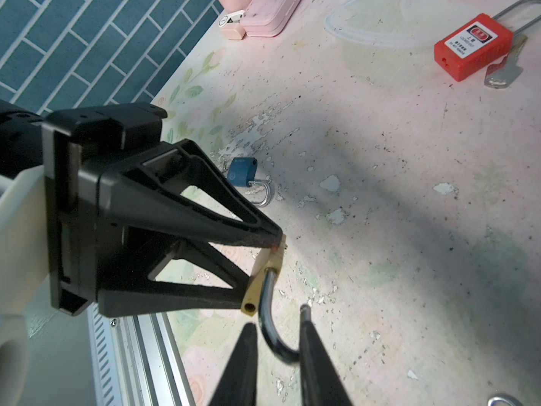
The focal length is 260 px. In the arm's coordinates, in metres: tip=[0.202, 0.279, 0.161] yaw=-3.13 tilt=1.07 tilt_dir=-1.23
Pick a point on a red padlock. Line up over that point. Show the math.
Red padlock: at (479, 42)
Where the gripper would land: (279, 335)
Gap right in the picture ≈ 0.145 m
Gap up in the picture ≈ 0.215 m
Picture right, in the arm's axes = (cos(yaw), sin(yaw)) = (cos(-3.13), sin(-3.13)) = (-1.000, -0.012)
Picture up, in the arm's axes = (-sin(yaw), cos(yaw)) = (0.012, -1.000)
Move = gap right * picture right + gap up * picture up = 0.145 * (-1.000, -0.012) + 0.215 * (0.012, -1.000) = (-0.142, -0.217) m
Goal = tip + move = (0.202, 0.279) + (-0.142, -0.217) = (0.060, 0.062) m
Length of the move = sqrt((-0.142)^2 + (-0.217)^2) = 0.259 m
Lined up to begin with (within 0.02 m)? 0.259 >= 0.02, so no
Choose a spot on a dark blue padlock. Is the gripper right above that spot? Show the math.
Dark blue padlock: at (243, 166)
Where the gripper would land: (279, 335)
Gap right in the picture ≈ -0.116 m
Gap up in the picture ≈ 0.182 m
Picture right, in the arm's axes = (cos(yaw), sin(yaw)) = (cos(-3.13), sin(-3.13)) = (-1.000, -0.012)
Picture up, in the arm's axes = (-sin(yaw), cos(yaw)) = (0.012, -1.000)
Move = gap right * picture right + gap up * picture up = -0.116 * (-1.000, -0.012) + 0.182 * (0.012, -1.000) = (0.118, -0.181) m
Goal = tip + move = (0.202, 0.279) + (0.118, -0.181) = (0.320, 0.098) m
Length of the move = sqrt(0.118^2 + (-0.181)^2) = 0.216 m
Lined up (within 0.02 m)? 0.216 >= 0.02, so no
